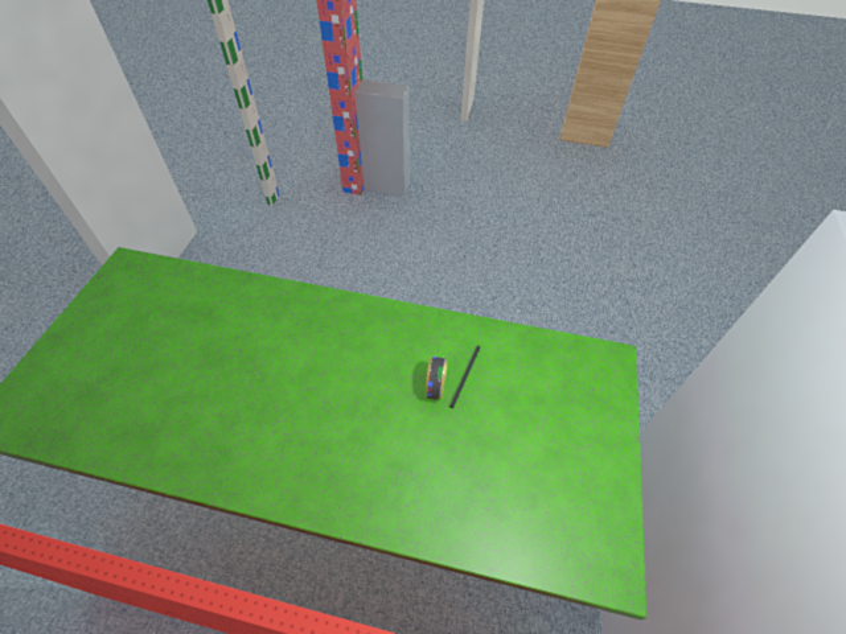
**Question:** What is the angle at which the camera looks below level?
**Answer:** 53°

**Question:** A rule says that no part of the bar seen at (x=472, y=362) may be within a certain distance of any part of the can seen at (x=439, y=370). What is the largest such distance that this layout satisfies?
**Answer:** 0.8 inches

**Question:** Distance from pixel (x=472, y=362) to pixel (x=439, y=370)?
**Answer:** 4.9 inches

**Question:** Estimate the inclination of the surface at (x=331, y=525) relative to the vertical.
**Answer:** 90°

